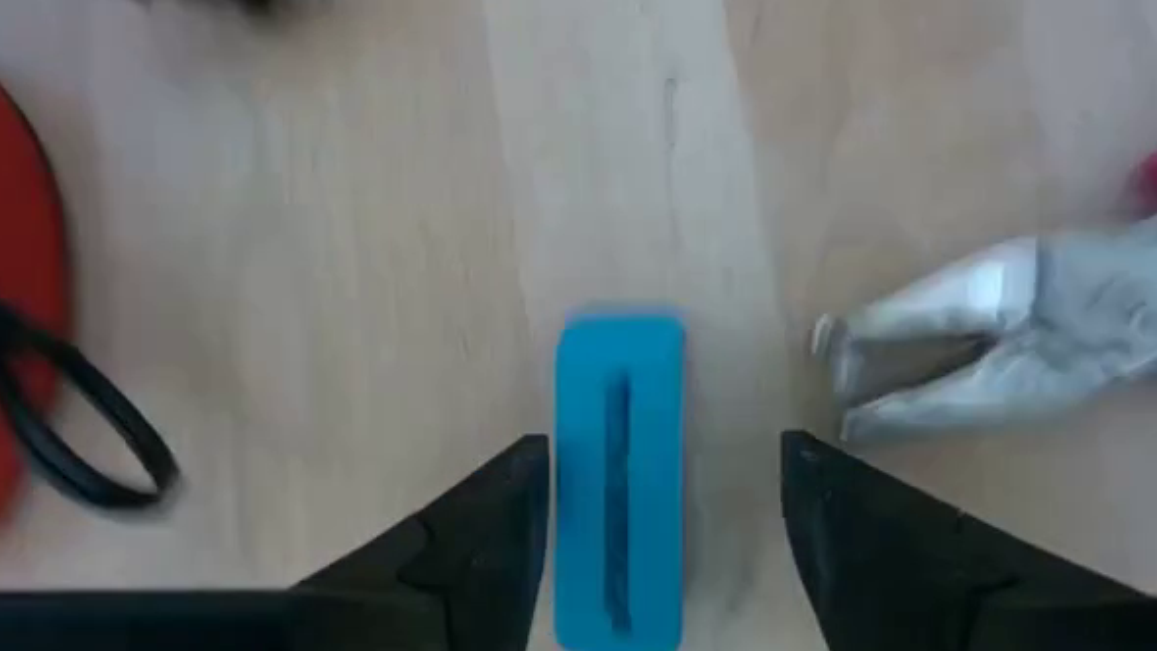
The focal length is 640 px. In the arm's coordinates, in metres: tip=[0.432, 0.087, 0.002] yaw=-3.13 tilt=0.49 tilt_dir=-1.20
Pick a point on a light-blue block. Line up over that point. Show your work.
Light-blue block: pixel (620, 483)
Going straight down, the gripper lands at: (660, 455)
Gap right in the image ≈ -0.007 m
Gap up in the image ≈ -0.005 m
Image right, in the arm's axes = (cos(yaw), sin(yaw)) = (cos(-3.13), sin(-3.13)) = (-1.000, -0.012)
Image up, in the arm's axes = (-sin(yaw), cos(yaw)) = (0.012, -1.000)
Move = gap right × image right + gap up × image up = -0.007 × (-1.000, -0.012) + (-0.005) × (0.012, -1.000) = (0.007, 0.005) m
Goal = tip + move = (0.432, 0.087) + (0.007, 0.005) = (0.439, 0.092) m
Distance to move = √(0.007² + 0.005²) = 0.009 m
Lined up already (within 0.02 m)? 0.009 < 0.02, so yes
